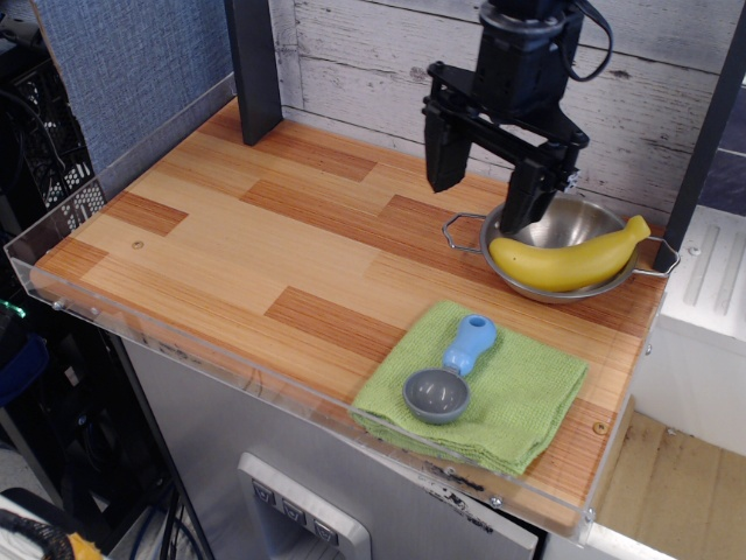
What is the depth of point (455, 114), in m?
0.389
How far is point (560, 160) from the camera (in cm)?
36.0
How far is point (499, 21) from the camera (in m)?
0.327
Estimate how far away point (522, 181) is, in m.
0.360
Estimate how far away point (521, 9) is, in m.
0.325
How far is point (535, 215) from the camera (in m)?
0.393
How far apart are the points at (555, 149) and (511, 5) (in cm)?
7.3
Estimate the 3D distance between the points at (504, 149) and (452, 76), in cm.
5.0
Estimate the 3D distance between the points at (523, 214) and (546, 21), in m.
0.095
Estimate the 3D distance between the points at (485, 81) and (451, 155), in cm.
6.1
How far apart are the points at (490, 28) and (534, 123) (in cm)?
5.1
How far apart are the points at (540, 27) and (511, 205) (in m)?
0.091
